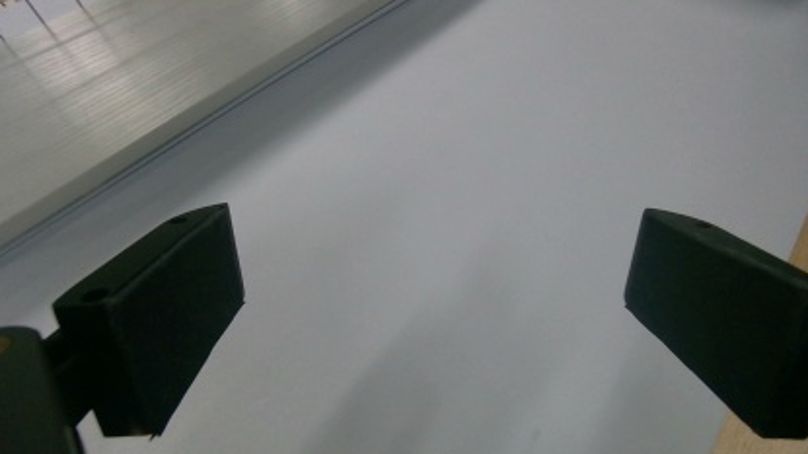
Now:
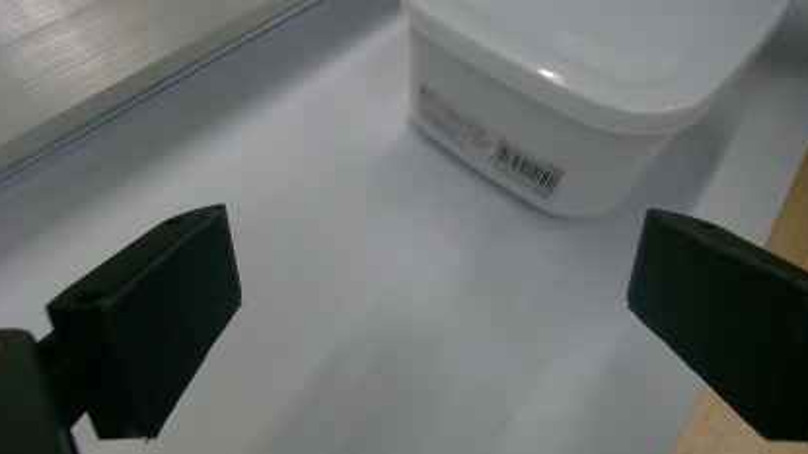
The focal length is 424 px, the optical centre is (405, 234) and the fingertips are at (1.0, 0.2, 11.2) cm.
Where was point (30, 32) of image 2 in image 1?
[86, 81]
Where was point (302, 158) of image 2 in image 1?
[334, 177]
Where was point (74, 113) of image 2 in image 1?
[126, 153]
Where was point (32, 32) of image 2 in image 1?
[87, 81]
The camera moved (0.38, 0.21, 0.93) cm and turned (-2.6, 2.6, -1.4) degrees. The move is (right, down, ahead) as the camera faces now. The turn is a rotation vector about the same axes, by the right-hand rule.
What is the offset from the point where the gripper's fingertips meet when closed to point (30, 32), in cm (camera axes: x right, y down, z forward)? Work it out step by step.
Match in image 1: (86, 81)
Lens distortion: small
With the camera's turn undone = (86, 81) rotated by (2.6, -2.6, 1.4) degrees = (53, 44)
Shift in x = 53 - 30 = 23 px
Pixels from centre = 53 - 405 = -352 px
Depth = (focal length * move right - pixels from centre * move ahead) / shift = (424 * 0.38 - (-352) * 0.93) / 23 = (161.12 - (-327.36)) / 23 = 488.48 / 23 = 21.2 cm
Right of the camera: about -18.9 cm
Down from the camera: about -10.2 cm
From the fingertips = (right, down, depth) - fingertips = (-18.9, -10.2, 21.2) - (1.0, 0.2, 11.2) = (-19.9, -10.4, 10.0) cm
Is that point where the fingertips would close? no
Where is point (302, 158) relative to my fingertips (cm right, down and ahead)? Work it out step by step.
Match in image 1: (334, 177)
Lens distortion: small
With the camera's turn undone = (334, 177) rotated by (2.6, -2.6, 1.4) degrees = (315, 155)
Shift in x = 315 - 302 = 13 px
Pixels from centre = 315 - 405 = -90 px
Depth = (focal length * move right - pixels from centre * move ahead) / shift = (424 * 0.38 - (-90) * 0.93) / 13 = (161.12 - (-83.7)) / 13 = 244.82 / 13 = 18.8 cm
Right of the camera = (x - centre x) * depth / focal length = (302 - 405) * 18.8 / 424 = -4.6 cm
Down from the camera = (y - centre y) * depth / focal length = (158 - 234) * 18.8 / 424 = -3.4 cm
From the fingertips = (right, down, depth) - fingertips = (-4.6, -3.4, 18.8) - (1.0, 0.2, 11.2) = (-5.6, -3.6, 7.6) cm
Is that point where the fingertips would close? no
